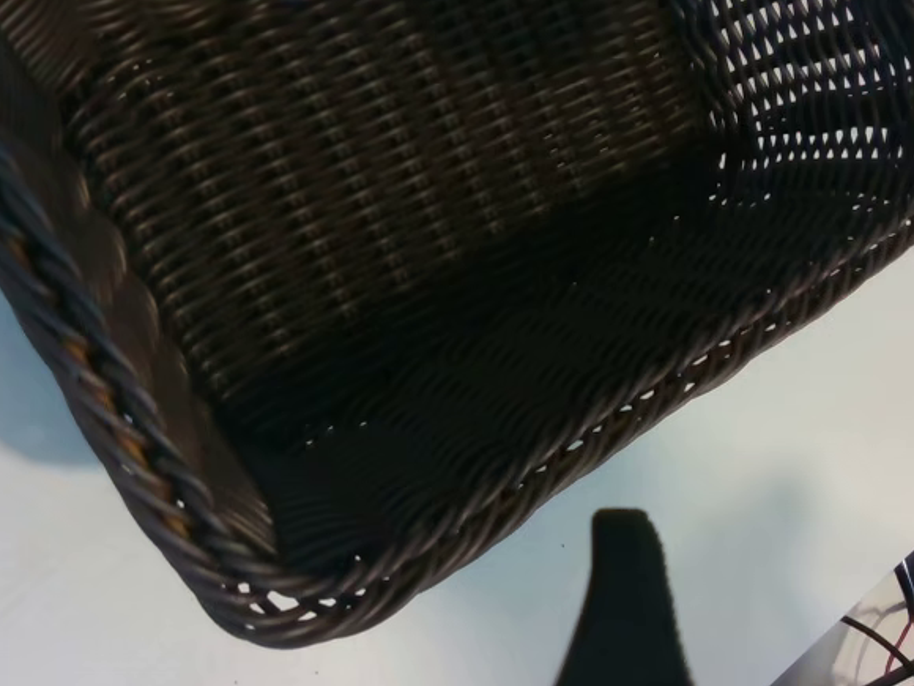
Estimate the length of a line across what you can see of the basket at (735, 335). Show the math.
Real size ≈ 22.1 cm
Edges: (2, 290), (854, 290)
Size in pixels = 854 - 2 = 852 px
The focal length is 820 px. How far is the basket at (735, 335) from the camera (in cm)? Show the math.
Distance from the camera = focal length × real size / size in pixels = 820 × 22.1 / 852 = 21.3 cm
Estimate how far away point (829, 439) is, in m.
0.380
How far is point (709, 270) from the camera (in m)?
0.256
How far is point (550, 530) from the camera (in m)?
0.298
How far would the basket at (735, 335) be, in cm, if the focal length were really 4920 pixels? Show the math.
Distance from the camera = focal length × real size / size in pixels = 4920 × 22.1 / 852 = 127.6 cm
